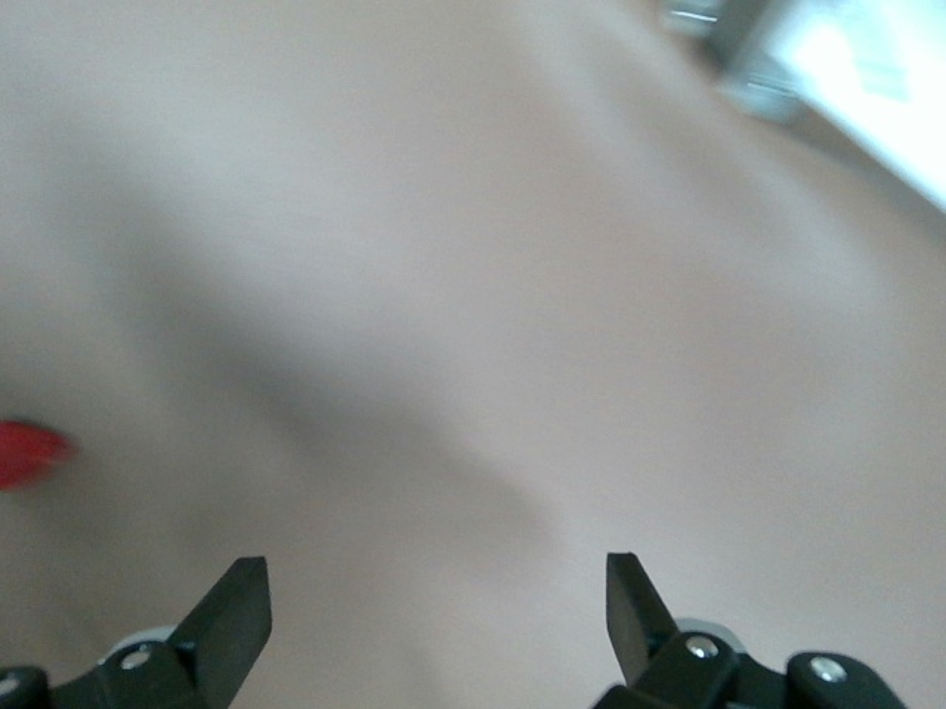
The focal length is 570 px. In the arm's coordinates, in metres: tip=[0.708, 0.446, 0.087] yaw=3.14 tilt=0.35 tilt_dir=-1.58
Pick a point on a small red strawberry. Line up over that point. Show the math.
Small red strawberry: at (31, 449)
Going straight down, the gripper lands at: (450, 541)
Offset right in the picture ~ -0.175 m
Offset up in the picture ~ 0.041 m
Picture right, in the arm's axes = (cos(yaw), sin(yaw)) = (cos(3.14), sin(3.14)) = (-1.000, 0.002)
Picture up, in the arm's axes = (-sin(yaw), cos(yaw)) = (-0.002, -1.000)
Move = offset right * picture right + offset up * picture up = -0.175 * (-1.000, 0.002) + 0.041 * (-0.002, -1.000) = (0.175, -0.041) m
New position = tip + move = (0.708, 0.446) + (0.175, -0.041) = (0.883, 0.405) m
Distance to move = sqrt(0.175**2 + (-0.041)**2) = 0.180 m
Lined up already (within 0.02 m)? 0.180 >= 0.02, so no
